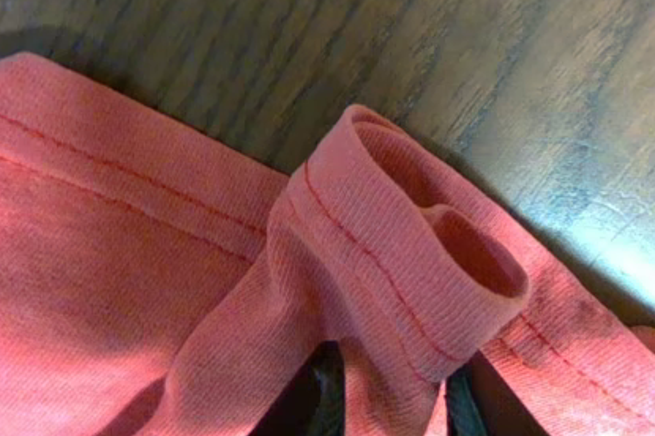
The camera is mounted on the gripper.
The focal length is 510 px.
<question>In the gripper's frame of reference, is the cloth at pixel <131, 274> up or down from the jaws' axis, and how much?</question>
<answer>18 millimeters up</answer>
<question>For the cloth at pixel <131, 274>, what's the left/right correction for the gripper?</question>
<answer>48 millimeters to the left</answer>
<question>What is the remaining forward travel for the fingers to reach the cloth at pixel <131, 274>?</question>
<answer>About 8 millimeters</answer>
